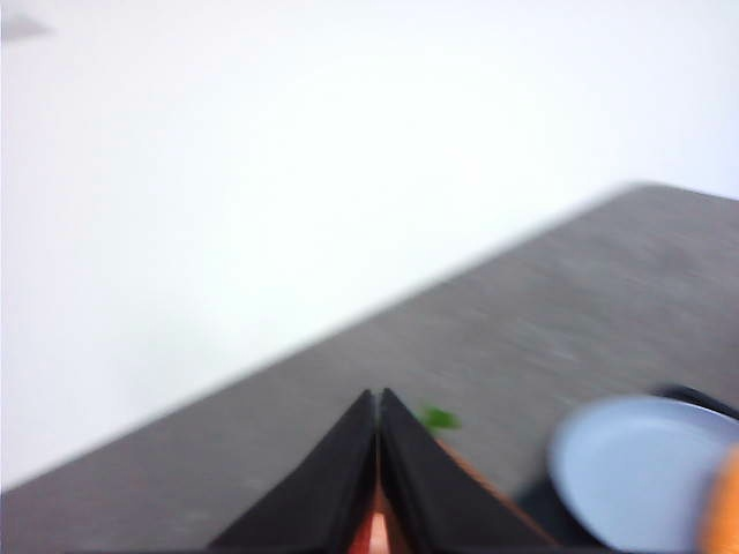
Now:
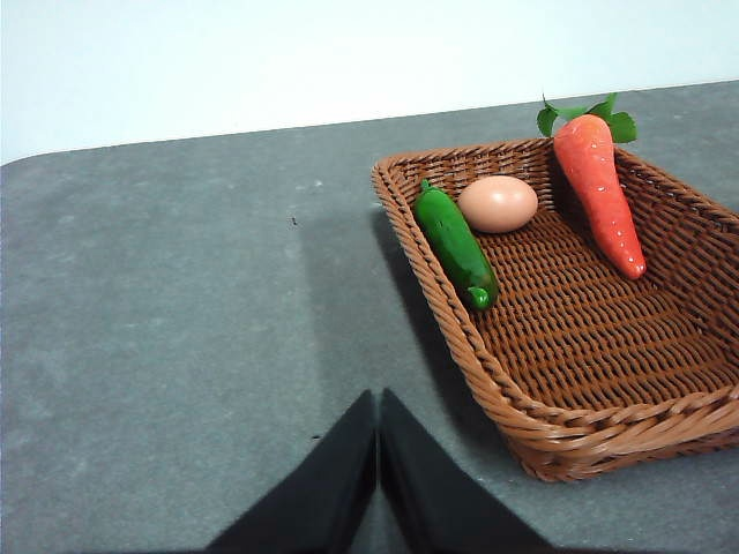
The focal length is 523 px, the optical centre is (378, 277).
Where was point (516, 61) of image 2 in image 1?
[337, 293]
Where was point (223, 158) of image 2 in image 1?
[82, 499]
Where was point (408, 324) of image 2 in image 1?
out of view
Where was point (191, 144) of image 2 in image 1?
[41, 482]
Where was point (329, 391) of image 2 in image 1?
out of view
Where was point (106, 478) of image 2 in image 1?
out of view
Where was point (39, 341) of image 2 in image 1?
out of view
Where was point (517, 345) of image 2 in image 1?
out of view
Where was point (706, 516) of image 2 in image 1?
out of view
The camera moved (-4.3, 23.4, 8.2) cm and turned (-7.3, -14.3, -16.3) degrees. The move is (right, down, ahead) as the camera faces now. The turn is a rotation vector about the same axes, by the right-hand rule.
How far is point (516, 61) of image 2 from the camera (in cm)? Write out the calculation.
Match in image 1: (337, 293)
Lens distortion: small
Corrected for the turn = (337, 293) rotated by (7.3, 14.3, 16.3) degrees = (474, 233)
Parallax in y = 233 - 61 = 172 px
Pixels from centre = 233 - 277 = -44 px
Depth = (focal length * move down - pixels from centre * move ahead) / parallax = (523 * 23.4 - (-44) * 8.2) / 172 = (12238.2 - (-360.8)) / 172 = 12599 / 172 = 73.2 cm
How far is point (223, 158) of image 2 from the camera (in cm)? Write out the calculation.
Match in image 1: (82, 499)
Lens distortion: small
Corrected for the turn = (82, 499) rotated by (7.3, 14.3, 16.3) degrees = (208, 345)
Parallax in y = 345 - 158 = 187 px
Pixels from centre = 345 - 277 = 68 px
Depth = (focal length * move down - pixels from centre * move ahead) / parallax = (523 * 23.4 - 68 * 8.2) / 187 = (12238.2 - 557.6) / 187 = 11680.6 / 187 = 62.5 cm
